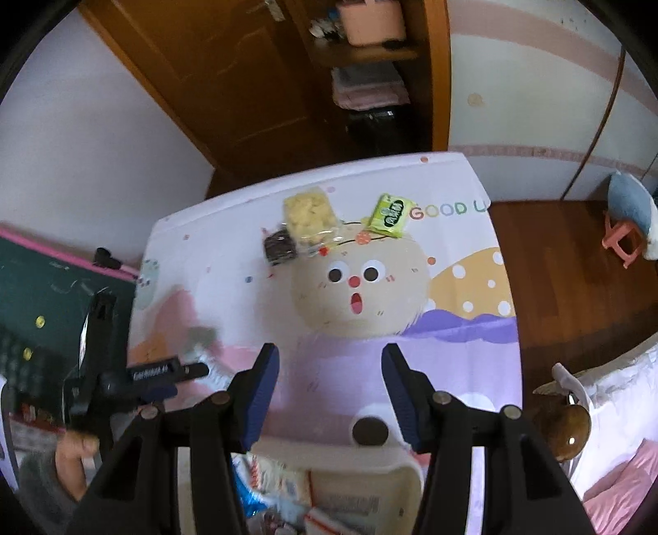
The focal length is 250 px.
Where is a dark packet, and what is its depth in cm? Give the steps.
Pixel: (280, 246)
Endpoints: (265, 255), (292, 239)
Apparent span = sqrt((292 - 265)^2 + (255 - 239)^2) = 31 px
Actual span ≈ 4.4 cm
Depth = focal length * actual span / apparent span = 250 * 4.4 / 31 = 35.5 cm
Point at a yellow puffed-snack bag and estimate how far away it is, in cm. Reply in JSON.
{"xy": [309, 216], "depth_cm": 32.4}
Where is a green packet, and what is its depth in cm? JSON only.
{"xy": [389, 215], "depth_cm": 30.2}
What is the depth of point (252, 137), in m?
1.294
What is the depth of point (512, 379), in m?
0.213
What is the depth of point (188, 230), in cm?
43.3
